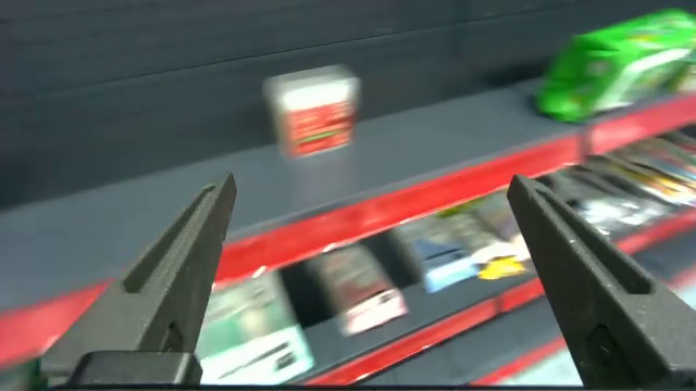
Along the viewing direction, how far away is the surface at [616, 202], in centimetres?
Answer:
89.1 centimetres
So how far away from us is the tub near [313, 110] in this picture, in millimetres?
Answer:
412 millimetres
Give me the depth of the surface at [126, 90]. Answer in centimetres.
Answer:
52.3 centimetres
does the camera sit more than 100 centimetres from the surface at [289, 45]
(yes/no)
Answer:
no
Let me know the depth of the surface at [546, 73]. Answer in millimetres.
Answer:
609 millimetres
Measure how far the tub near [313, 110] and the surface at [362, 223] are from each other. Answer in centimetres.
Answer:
14.1 centimetres
